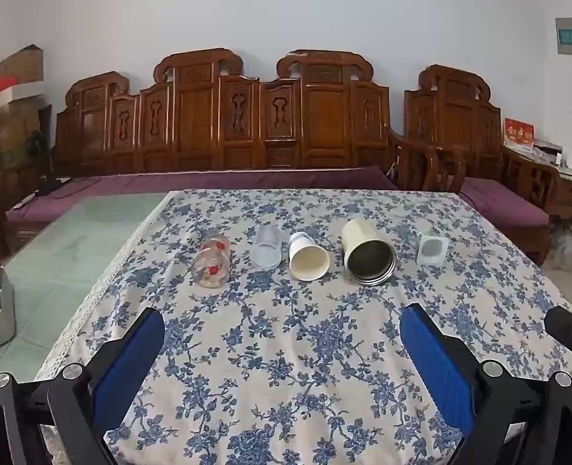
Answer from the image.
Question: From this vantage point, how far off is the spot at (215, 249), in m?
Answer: 0.509

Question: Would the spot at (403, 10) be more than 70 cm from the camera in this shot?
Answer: yep

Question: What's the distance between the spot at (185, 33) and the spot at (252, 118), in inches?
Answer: 26.6

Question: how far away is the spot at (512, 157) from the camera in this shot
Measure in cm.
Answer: 133.6

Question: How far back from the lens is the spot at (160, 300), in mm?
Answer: 466

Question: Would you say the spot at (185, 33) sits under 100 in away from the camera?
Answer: yep

